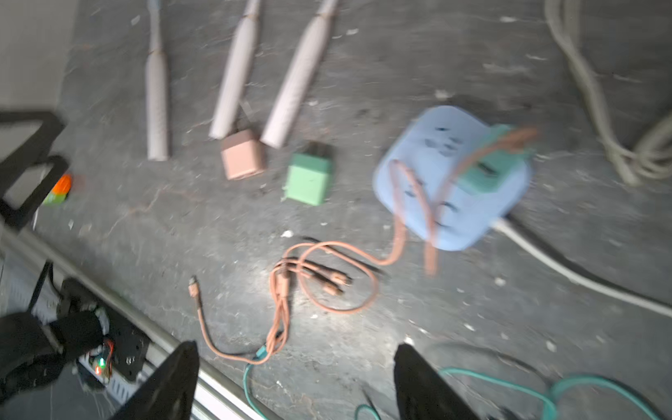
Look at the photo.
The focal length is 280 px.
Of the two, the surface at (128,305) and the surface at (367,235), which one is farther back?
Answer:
The surface at (128,305).
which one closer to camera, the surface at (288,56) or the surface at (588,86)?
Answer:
The surface at (588,86).
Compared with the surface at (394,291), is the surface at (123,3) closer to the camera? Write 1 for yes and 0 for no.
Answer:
0
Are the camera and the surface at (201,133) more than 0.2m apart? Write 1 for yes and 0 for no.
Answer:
1
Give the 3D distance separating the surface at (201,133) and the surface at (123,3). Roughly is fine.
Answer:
0.24m.
